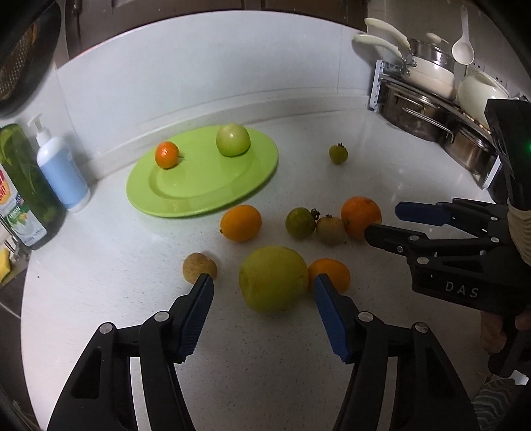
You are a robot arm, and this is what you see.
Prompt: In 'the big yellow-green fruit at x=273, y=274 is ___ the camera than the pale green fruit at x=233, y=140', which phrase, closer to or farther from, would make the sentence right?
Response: Closer to

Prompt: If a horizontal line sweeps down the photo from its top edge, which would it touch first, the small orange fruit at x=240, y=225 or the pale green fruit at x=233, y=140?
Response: The pale green fruit

